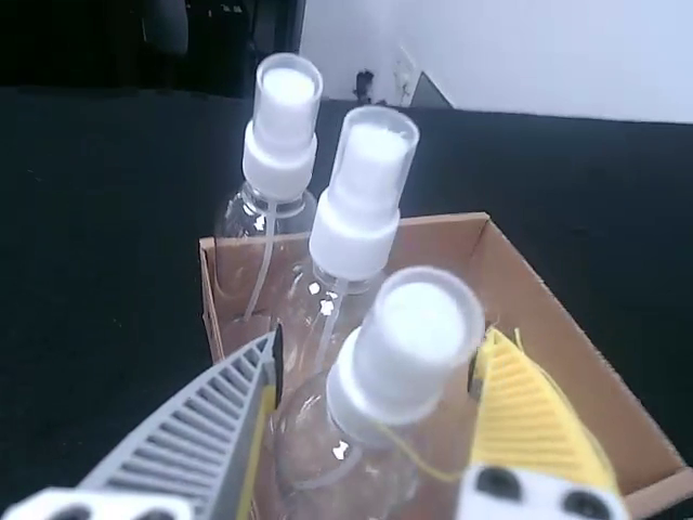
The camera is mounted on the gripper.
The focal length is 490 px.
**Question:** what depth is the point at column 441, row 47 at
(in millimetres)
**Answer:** From the lens, the point at column 441, row 47 is about 1276 millimetres away.

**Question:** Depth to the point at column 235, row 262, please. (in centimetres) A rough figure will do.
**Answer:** The camera sees the point at column 235, row 262 at a depth of 21 centimetres.

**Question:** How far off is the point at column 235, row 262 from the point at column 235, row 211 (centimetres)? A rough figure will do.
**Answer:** The distance from the point at column 235, row 211 to the point at column 235, row 262 is 3 centimetres.

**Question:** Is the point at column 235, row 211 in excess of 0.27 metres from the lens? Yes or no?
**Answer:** No

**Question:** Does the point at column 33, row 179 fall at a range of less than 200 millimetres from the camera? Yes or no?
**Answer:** No

